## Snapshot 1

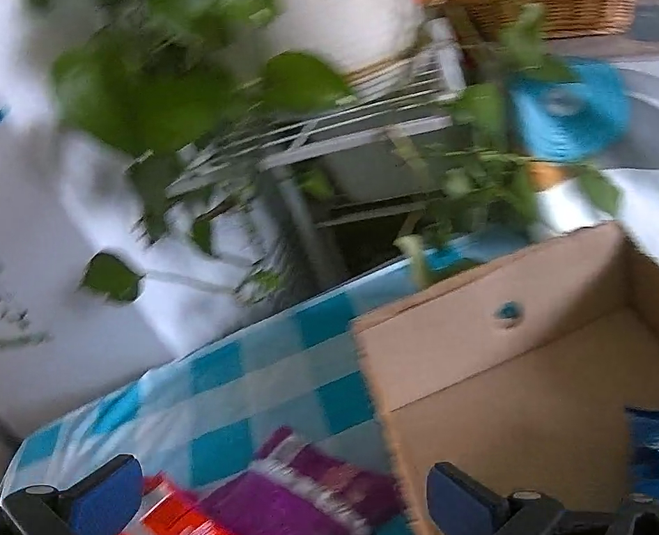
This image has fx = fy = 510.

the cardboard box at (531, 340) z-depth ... 31.8 cm
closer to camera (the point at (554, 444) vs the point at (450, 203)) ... The point at (554, 444)
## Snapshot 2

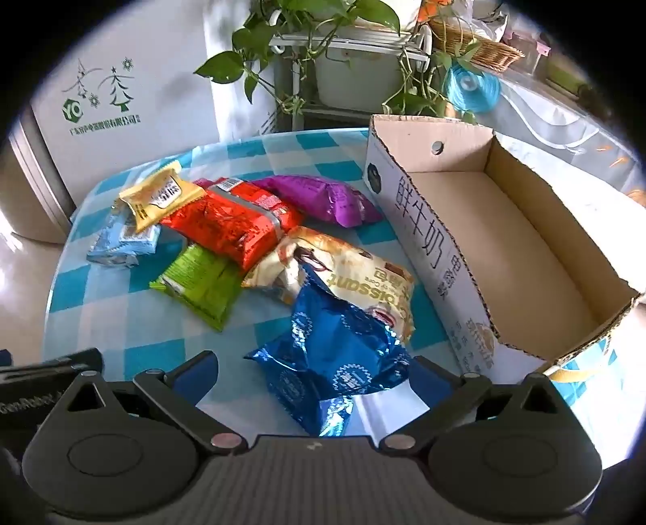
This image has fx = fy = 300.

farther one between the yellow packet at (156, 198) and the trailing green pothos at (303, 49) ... The trailing green pothos
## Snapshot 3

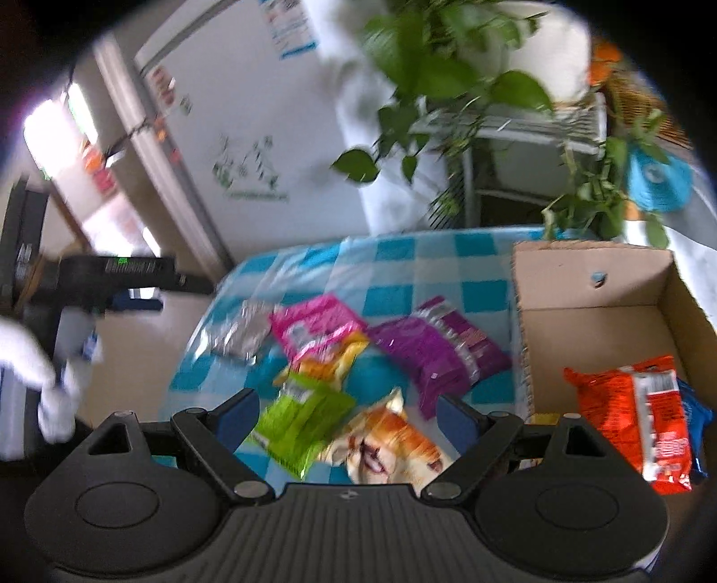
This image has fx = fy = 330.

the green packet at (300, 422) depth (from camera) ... 26.6 cm
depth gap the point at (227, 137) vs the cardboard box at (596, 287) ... 25.0 cm
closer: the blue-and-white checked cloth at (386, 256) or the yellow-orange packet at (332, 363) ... The yellow-orange packet
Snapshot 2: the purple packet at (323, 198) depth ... 24.4 cm
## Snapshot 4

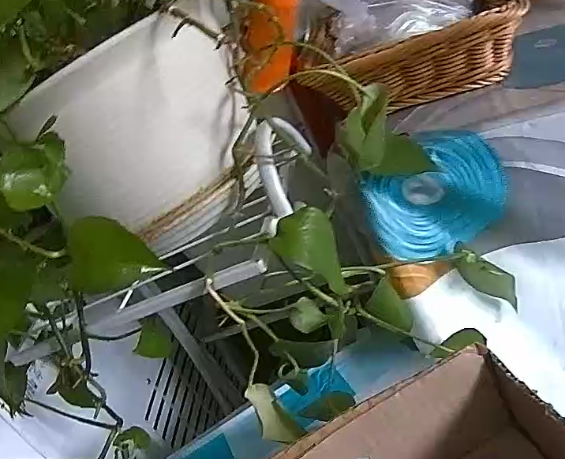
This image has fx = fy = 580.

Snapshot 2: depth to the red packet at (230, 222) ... 21.6 cm
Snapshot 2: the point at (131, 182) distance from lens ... 36.5 cm
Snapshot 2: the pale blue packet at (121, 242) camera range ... 21.9 cm
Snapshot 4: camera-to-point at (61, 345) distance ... 37.9 cm
